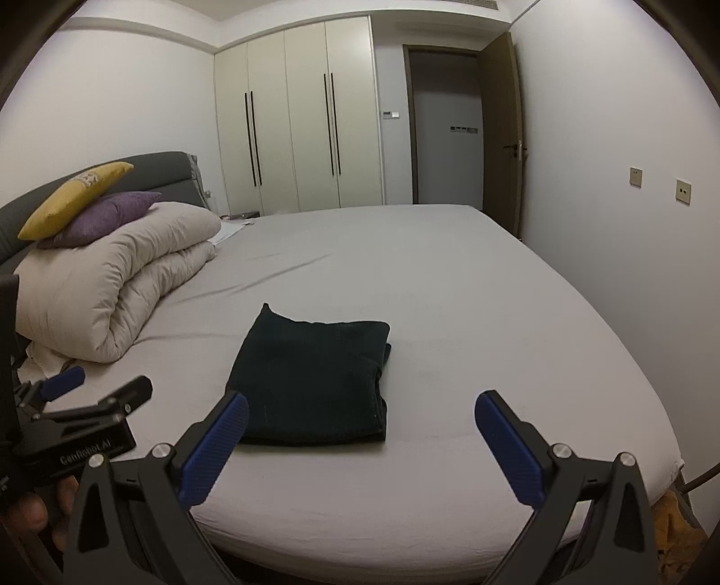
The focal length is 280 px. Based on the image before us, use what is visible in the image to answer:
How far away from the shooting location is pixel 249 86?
1.83 m

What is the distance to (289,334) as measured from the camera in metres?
0.53

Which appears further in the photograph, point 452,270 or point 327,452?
point 452,270

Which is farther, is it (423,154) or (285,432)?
(423,154)

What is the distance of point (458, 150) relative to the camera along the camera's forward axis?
3.28 metres

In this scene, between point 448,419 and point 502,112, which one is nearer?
point 448,419

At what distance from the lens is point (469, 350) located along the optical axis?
46.2 cm

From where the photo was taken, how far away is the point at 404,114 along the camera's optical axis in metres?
2.40

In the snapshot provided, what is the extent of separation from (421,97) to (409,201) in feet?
5.64

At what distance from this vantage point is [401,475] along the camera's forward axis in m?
0.28

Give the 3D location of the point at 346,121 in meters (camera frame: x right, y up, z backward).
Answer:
(-0.130, 1.717, -2.069)

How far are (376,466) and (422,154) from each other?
3.91 meters

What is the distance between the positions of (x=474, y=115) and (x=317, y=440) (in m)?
4.33

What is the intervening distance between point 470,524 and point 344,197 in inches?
103.23

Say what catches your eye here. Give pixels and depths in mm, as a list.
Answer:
- grey padded headboard [148,173]: 1260 mm

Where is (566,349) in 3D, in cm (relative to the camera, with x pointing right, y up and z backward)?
(38.8, -7.2, -41.0)

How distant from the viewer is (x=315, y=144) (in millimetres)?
2187

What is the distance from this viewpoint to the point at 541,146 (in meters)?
1.58
